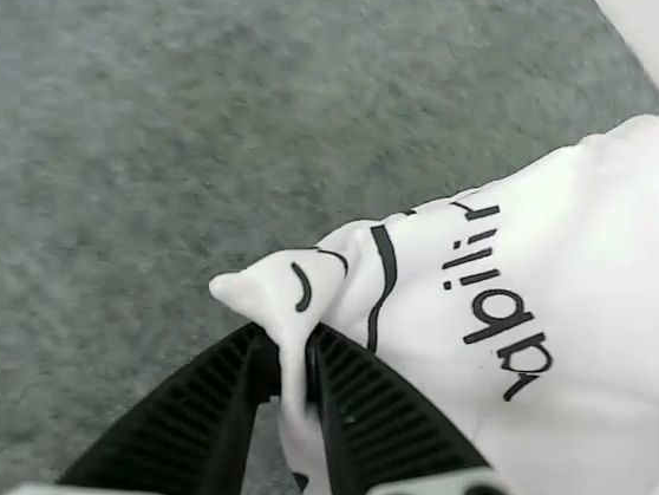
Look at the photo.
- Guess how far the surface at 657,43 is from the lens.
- Its depth is about 36.6 centimeters.
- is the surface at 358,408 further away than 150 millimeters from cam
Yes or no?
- No.
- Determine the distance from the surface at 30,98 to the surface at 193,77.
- approx 7.7 centimeters
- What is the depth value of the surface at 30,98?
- It's 24.3 centimeters away.
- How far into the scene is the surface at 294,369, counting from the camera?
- 12.2 centimeters from the camera.
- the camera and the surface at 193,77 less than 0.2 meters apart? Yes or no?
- No.
